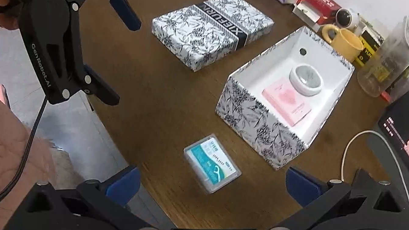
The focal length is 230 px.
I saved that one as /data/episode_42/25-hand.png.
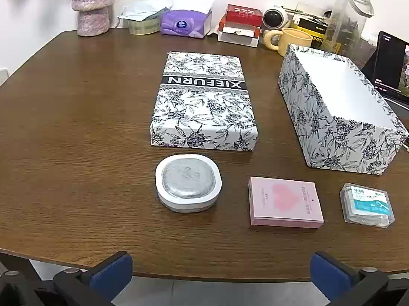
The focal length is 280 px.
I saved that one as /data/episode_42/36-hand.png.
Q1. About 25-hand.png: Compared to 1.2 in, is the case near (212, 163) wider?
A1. Yes

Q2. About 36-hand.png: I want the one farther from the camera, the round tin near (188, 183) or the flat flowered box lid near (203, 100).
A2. The flat flowered box lid

